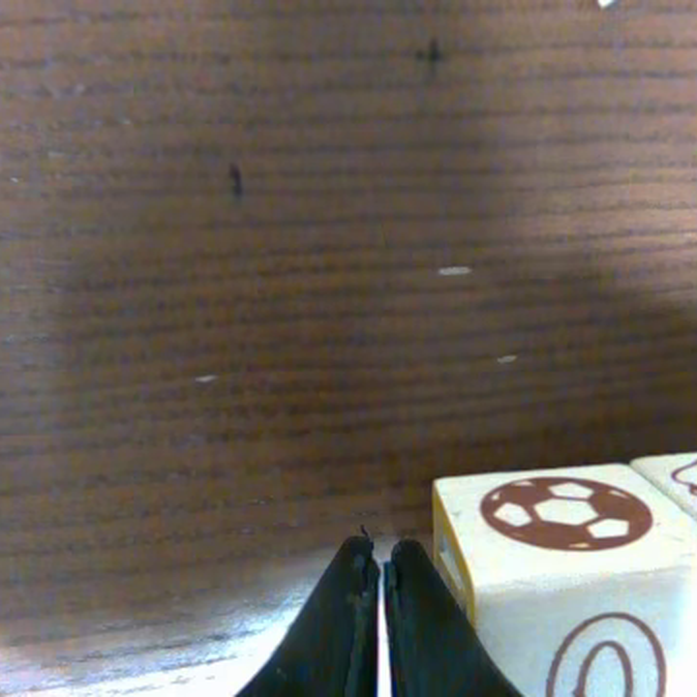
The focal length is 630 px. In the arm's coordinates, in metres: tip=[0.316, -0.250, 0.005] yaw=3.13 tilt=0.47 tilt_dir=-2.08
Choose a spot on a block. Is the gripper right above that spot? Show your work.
Block: pixel (589, 577)
Going straight down, the gripper lands at: (362, 544)
Gap right in the picture ≈ 0.021 m
Gap up in the picture ≈ 0.007 m, after correcting for the viewing angle (in raw pixels, the point is below the landing spot)
Picture right, in the arm's axes = (cos(yaw), sin(yaw)) = (cos(3.13), sin(3.13)) = (-1.000, 0.012)
Picture up, in the arm's axes = (-sin(yaw), cos(yaw)) = (-0.012, -1.000)
Move = gap right × picture right + gap up × picture up = 0.021 × (-1.000, 0.012) + 0.007 × (-0.012, -1.000) = (-0.021, -0.007) m
Target = tip + move = (0.316, -0.250) + (-0.021, -0.007) = (0.295, -0.257) m
Distance to move = √((-0.021)² + (-0.007)²) = 0.022 m
Lined up (within 0.02 m)? 0.022 ≥ 0.02, so no
